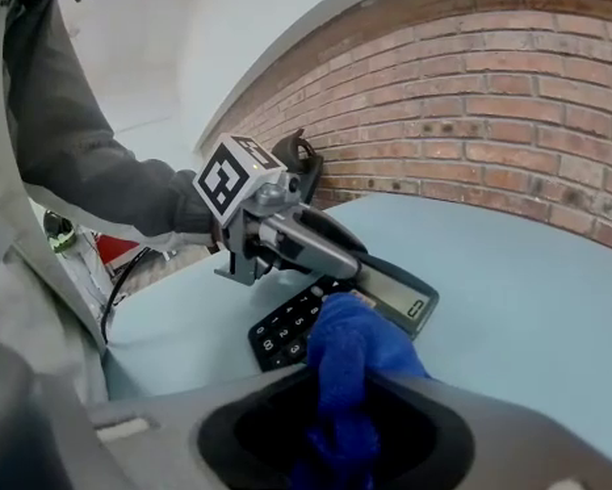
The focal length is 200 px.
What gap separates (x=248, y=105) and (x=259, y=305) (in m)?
1.485

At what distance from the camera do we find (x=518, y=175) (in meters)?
0.307

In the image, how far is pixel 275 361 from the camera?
5.85 inches

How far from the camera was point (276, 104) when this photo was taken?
100.5cm

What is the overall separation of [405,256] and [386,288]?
13.7cm

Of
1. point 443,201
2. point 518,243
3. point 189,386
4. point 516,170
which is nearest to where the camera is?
point 189,386

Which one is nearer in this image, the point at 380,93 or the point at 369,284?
the point at 369,284

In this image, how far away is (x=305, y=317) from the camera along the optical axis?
0.176m

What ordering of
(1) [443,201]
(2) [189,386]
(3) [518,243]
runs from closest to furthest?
(2) [189,386]
(3) [518,243]
(1) [443,201]

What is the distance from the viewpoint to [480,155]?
37.3cm

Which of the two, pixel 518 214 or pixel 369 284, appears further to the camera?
pixel 518 214

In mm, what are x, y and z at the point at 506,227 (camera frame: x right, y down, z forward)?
(418, -51, 297)

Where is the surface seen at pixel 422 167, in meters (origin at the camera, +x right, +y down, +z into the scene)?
(0.339, -0.244, 0.522)

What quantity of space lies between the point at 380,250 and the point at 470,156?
15.53 inches

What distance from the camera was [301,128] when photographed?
3.005 ft

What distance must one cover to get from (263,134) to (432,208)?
45.95 inches

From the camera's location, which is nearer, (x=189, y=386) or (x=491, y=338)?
(x=491, y=338)

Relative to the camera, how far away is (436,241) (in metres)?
0.303

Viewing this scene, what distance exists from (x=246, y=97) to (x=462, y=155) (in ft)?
4.634

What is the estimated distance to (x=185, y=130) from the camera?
2754mm

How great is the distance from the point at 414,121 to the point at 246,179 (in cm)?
57.3

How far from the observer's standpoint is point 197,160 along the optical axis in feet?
9.808

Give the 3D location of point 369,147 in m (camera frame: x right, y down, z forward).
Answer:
(0.214, -0.350, 0.653)
